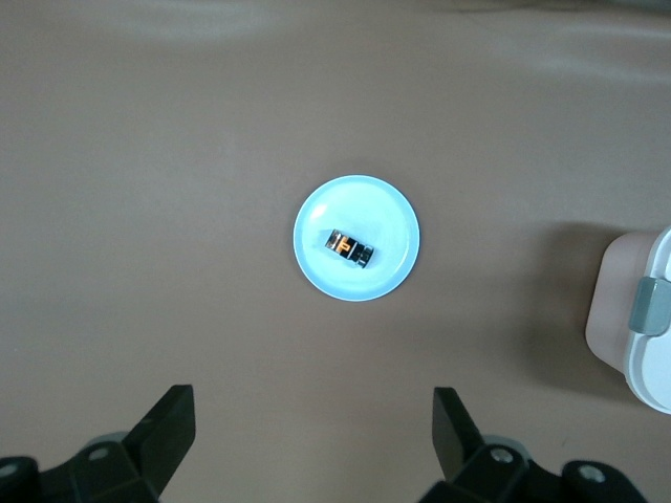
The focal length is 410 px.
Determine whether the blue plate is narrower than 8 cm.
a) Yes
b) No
b
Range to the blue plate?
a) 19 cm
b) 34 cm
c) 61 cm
c
